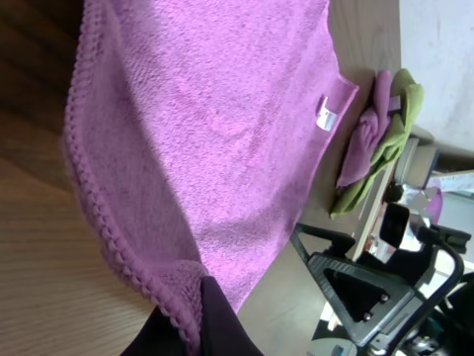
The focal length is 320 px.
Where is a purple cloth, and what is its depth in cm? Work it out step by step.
Location: (371, 127)
Edges: (346, 186), (391, 79)
Size in pixels = √((391 − 346)² + (186 − 79)²) = 116 px
Physical size ≈ 18.2 cm
Depth = focal length × physical size / size in pixels = 320 × 18.2 / 116 = 50.2 cm
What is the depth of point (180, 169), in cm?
17.8
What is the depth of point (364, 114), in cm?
50.7
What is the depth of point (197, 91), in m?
0.17
